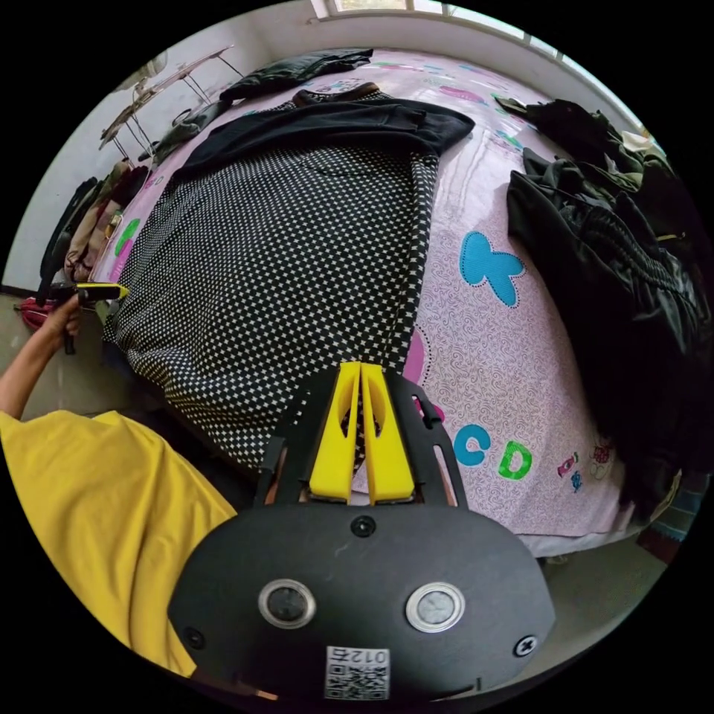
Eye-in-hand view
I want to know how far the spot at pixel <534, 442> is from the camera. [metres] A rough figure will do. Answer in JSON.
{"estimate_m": 0.20}
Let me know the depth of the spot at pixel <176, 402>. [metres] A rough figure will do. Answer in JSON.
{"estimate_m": 0.23}
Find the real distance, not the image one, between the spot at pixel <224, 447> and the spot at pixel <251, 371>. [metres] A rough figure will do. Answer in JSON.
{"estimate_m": 0.11}
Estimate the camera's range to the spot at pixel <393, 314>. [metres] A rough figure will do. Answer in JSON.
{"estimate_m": 0.21}
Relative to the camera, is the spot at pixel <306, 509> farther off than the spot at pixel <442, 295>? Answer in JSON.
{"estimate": false}
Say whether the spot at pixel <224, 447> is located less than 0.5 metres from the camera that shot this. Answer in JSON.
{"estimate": true}
